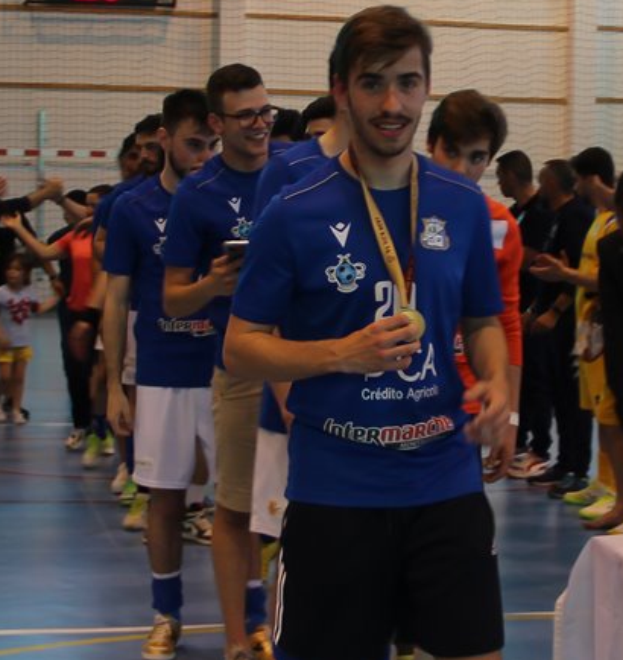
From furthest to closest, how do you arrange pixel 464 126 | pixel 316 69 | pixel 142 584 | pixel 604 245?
pixel 316 69
pixel 142 584
pixel 464 126
pixel 604 245

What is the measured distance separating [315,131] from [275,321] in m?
2.32

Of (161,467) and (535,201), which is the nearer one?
(161,467)

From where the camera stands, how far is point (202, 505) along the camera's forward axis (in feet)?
25.5

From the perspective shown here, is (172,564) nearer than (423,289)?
No

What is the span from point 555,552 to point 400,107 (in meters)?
4.33

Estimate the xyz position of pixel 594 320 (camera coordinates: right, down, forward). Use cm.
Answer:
(146, -5, 757)

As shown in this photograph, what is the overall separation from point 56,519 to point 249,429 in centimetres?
327

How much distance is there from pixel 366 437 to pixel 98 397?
251 inches

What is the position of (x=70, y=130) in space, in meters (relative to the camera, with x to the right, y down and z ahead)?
(-3.43, -2.87, 21.76)

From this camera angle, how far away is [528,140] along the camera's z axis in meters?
22.6

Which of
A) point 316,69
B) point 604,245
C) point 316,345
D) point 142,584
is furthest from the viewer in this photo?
point 316,69

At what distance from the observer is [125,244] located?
5.25 meters

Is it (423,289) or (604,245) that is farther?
(604,245)

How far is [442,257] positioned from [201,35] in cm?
1954

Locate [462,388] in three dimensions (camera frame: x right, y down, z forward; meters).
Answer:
(0.32, 0.12, 3.13)

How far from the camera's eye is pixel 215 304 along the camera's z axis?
484 cm

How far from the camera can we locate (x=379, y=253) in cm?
302

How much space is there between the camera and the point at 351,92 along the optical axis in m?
3.01

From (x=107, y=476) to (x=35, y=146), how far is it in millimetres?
13343

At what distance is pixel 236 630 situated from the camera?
4.78 metres

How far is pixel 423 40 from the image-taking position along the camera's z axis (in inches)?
119

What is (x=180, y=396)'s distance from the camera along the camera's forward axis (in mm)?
5045
